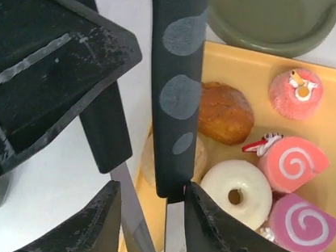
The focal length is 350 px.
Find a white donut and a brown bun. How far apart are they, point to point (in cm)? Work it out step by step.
White donut: pixel (237, 191), depth ≈ 33.1 cm
Brown bun: pixel (225, 111), depth ≈ 35.0 cm
Difference in the image plane ≈ 7.8 cm
Depth difference = 35.0 − 33.1 = 1.9 cm
Distance = √(difference in the image plane² + depth difference²) = √(7.8² + 1.9²) = 8.0 cm
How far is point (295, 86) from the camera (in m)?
0.354
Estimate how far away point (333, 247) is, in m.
0.339
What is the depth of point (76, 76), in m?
0.129
